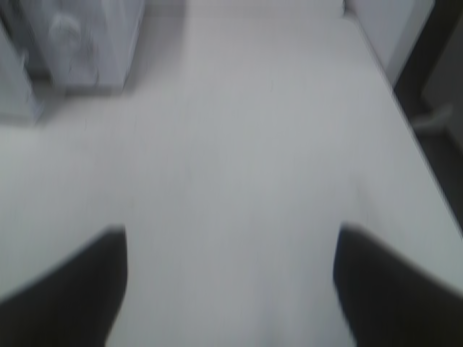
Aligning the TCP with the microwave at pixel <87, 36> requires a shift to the left.
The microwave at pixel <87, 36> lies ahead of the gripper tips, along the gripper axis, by 0.369m.
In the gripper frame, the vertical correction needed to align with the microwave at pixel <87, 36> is 0.054m up.
